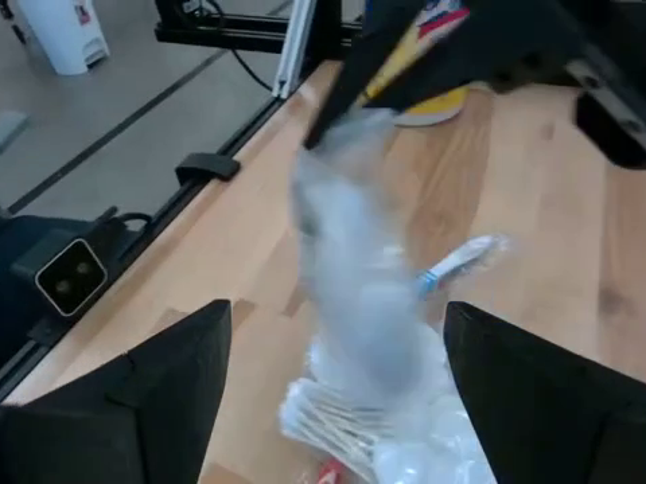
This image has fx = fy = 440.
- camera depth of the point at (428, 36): 37cm
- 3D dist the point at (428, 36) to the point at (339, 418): 32cm
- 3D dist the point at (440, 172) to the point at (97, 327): 30cm
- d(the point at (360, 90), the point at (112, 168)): 191cm
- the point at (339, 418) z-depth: 22cm
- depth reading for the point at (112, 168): 181cm
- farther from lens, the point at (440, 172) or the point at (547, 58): The point at (440, 172)
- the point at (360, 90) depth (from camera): 14cm
